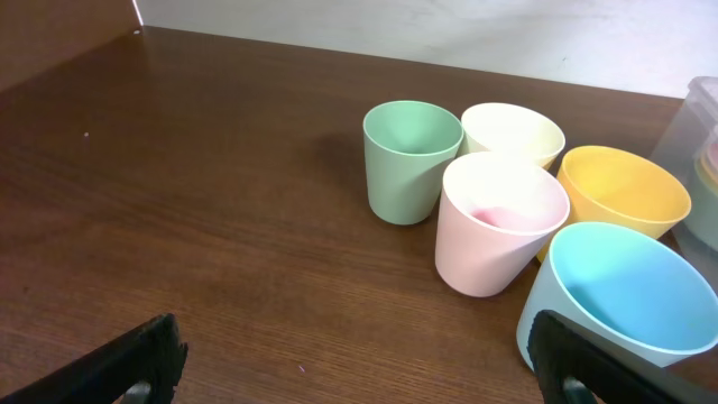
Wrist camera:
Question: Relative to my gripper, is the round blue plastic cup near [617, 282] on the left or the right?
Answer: right

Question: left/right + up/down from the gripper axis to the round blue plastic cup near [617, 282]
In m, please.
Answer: 0.157 meters right, 0.068 meters down

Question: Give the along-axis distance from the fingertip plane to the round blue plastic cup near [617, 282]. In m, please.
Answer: roughly 0.106 meters

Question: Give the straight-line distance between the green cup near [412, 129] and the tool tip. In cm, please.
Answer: roughly 24.1 centimeters

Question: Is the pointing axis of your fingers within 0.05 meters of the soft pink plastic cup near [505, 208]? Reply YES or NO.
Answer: NO

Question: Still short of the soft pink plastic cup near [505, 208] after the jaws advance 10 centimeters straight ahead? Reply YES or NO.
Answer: YES

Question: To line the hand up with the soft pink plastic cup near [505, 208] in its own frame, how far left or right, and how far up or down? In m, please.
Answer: 0.108 meters right, 0.050 meters down

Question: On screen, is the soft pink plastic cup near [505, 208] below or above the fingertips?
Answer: above

